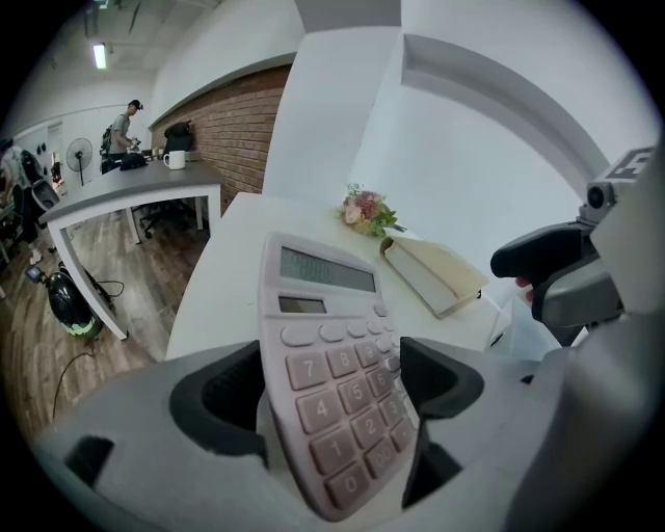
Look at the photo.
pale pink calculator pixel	333,365
